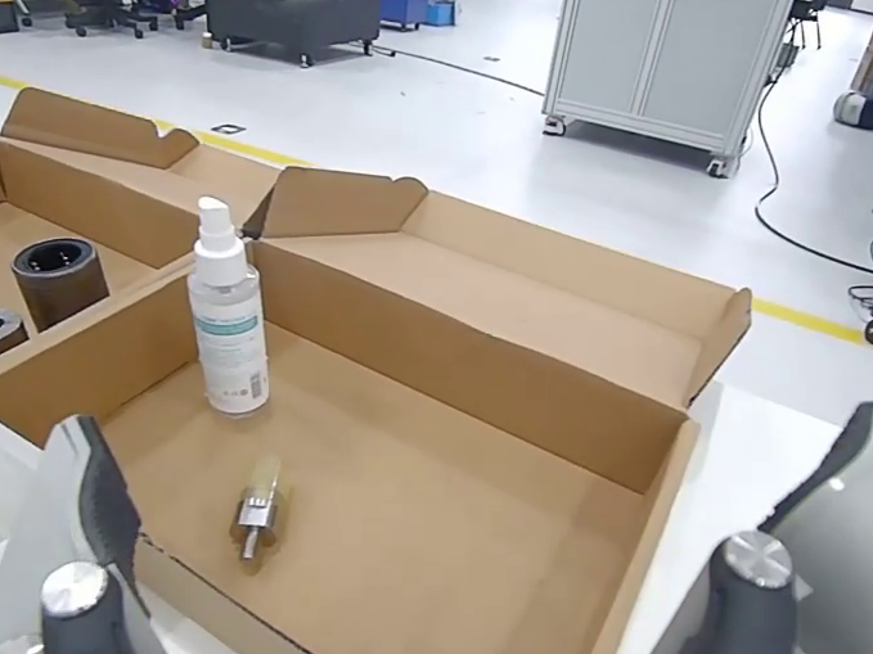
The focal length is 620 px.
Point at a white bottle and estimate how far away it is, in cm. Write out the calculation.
Location: (226, 303)
Opposite edges: (215, 199), (237, 415)
Size in the image = √((237 - 215)² + (415 - 199)²) = 217 px
Physical size ≈ 13.8 cm
Depth = focal length · physical size / size in the image = 620 · 13.8 / 217 = 39.4 cm
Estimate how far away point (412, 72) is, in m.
4.014
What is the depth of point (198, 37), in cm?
438.6
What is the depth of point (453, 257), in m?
0.583
